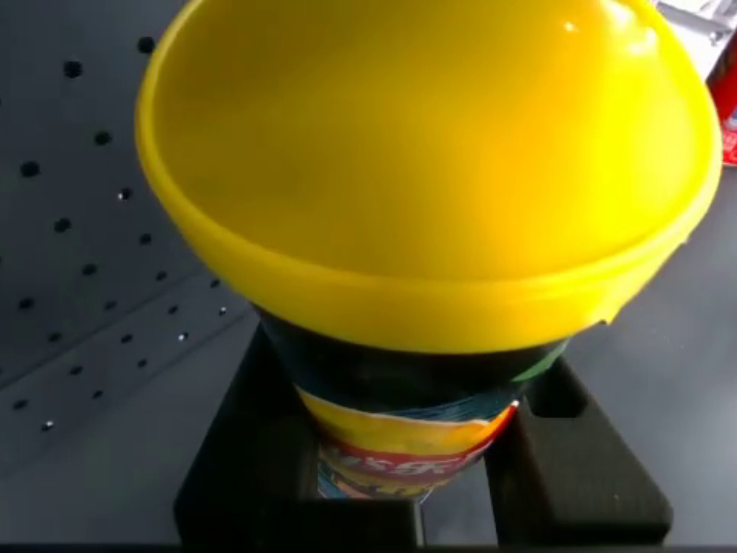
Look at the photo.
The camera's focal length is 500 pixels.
> Point (x=723, y=261) is how far from the camera?
0.330 meters
> What's farther from the viewpoint: point (x=733, y=435) or point (x=125, y=140)?
Point (x=733, y=435)
> Can you estimate how far point (x=125, y=140) is from point (x=579, y=507)?
0.197 meters
